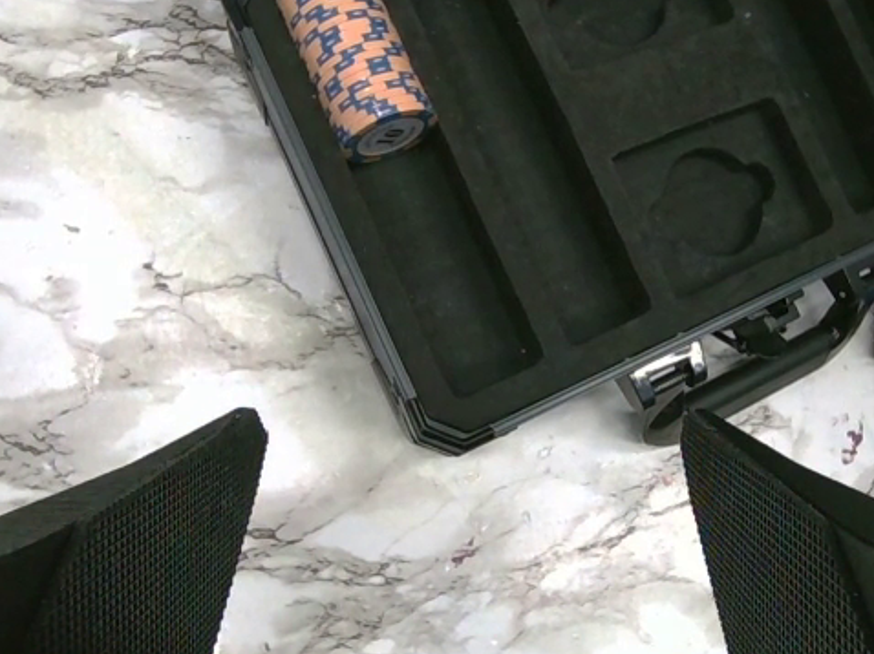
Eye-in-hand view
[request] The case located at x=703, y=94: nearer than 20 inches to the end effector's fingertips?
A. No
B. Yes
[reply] B. Yes
